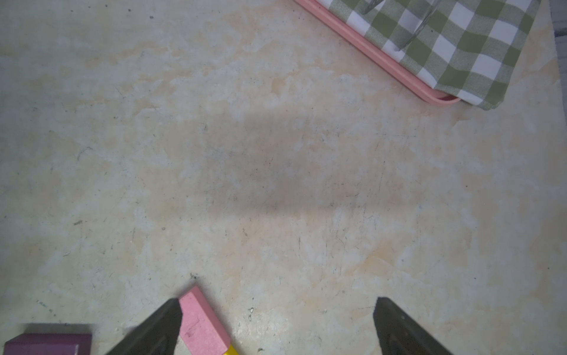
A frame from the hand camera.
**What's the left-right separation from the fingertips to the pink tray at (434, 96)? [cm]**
Close to 16.4 cm to the right.

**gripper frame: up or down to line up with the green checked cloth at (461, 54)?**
The gripper should go up.

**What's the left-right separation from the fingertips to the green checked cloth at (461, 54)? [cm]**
Close to 19.8 cm to the right.

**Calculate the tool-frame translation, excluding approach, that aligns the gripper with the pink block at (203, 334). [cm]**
Move the gripper 6.8 cm to the left and 10.0 cm down.

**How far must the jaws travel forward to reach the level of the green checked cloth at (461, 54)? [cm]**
19.5 cm ahead.

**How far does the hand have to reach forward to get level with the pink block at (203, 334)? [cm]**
Something like 3.9 cm.

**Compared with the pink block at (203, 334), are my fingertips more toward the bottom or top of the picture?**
The fingertips are closer to the top edge than the pink block at (203, 334).

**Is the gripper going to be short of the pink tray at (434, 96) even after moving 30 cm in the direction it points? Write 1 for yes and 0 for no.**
0

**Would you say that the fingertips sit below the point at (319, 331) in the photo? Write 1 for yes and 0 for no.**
0.

